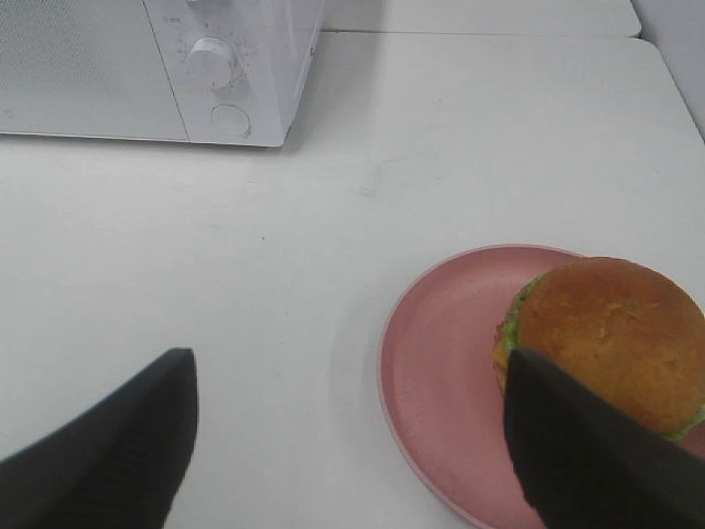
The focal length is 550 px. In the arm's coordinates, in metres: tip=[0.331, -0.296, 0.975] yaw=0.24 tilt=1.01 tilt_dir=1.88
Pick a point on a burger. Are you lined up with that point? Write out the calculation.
Burger: pixel (611, 336)
Going straight down, the gripper lands: below the picture
Error right in the picture ≈ 0.117 m
Error up in the picture ≈ 0.080 m
Picture right, in the arm's axes = (cos(yaw), sin(yaw)) = (cos(0.24), sin(0.24)) = (0.971, 0.238)
Picture up, in the arm's axes = (-sin(yaw), cos(yaw)) = (-0.238, 0.971)
Move = error right * picture right + error up * picture up = 0.117 * (0.971, 0.238) + 0.080 * (-0.238, 0.971) = (0.095, 0.106) m
Target = tip + move = (0.331, -0.296) + (0.095, 0.106) = (0.426, -0.190) m
Length of the move = sqrt(0.095^2 + 0.106^2) = 0.142 m
Lined up (within 0.02 m)? 0.142 >= 0.02, so no
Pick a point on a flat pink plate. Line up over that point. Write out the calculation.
Flat pink plate: pixel (441, 376)
Going straight down, the gripper lands: below the picture
Error right in the picture ≈ 0.041 m
Error up in the picture ≈ 0.102 m
Picture right, in the arm's axes = (cos(yaw), sin(yaw)) = (cos(0.24), sin(0.24)) = (0.971, 0.238)
Picture up, in the arm's axes = (-sin(yaw), cos(yaw)) = (-0.238, 0.971)
Move = error right * picture right + error up * picture up = 0.041 * (0.971, 0.238) + 0.102 * (-0.238, 0.971) = (0.016, 0.109) m
Target = tip + move = (0.331, -0.296) + (0.016, 0.109) = (0.347, -0.187) m
Length of the move = sqrt(0.016^2 + 0.109^2) = 0.110 m
Lined up to begin with (within 0.02 m)? 0.110 >= 0.02, so no
